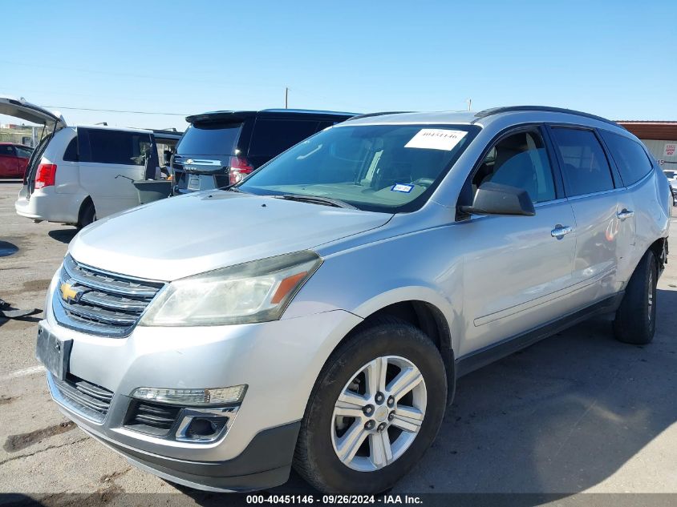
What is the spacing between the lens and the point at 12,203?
14.2 meters

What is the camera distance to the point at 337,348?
7.46ft

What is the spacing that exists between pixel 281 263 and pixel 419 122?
1765 mm

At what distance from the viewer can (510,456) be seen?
9.62ft

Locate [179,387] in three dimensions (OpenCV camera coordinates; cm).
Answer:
(-57, 48, 204)

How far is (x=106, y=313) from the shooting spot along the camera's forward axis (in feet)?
7.44

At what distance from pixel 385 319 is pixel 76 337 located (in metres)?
1.28

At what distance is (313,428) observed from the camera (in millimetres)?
2213

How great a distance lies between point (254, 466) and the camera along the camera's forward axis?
2133 millimetres

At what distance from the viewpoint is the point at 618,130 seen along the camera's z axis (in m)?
4.72

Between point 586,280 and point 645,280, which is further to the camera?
point 645,280

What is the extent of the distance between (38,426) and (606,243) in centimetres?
376

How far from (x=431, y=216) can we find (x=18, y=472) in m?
2.30

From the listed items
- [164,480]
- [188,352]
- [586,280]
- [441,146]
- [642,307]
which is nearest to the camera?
[188,352]

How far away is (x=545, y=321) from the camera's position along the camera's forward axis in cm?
359

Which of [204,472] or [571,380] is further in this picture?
[571,380]

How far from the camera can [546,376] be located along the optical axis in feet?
13.2

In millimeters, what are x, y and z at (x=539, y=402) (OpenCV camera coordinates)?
(1269, 942, 3589)

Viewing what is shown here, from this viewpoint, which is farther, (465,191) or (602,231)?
(602,231)

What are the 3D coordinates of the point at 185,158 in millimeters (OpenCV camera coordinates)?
(-1843, -1142, 6850)

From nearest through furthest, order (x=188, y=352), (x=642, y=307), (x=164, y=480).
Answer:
(x=188, y=352), (x=164, y=480), (x=642, y=307)

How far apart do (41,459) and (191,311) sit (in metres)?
1.39

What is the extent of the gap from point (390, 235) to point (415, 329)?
0.44 meters
